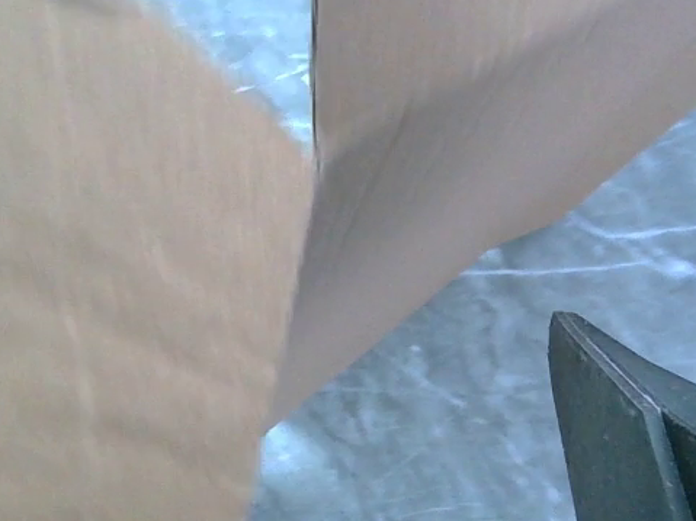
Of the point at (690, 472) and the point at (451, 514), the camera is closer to the point at (690, 472).
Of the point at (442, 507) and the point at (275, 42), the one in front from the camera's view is the point at (442, 507).
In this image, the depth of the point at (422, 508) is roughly thirty-six centimetres.
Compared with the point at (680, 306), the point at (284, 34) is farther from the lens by seven centimetres.
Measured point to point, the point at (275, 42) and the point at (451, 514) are thirty-four centimetres apart.
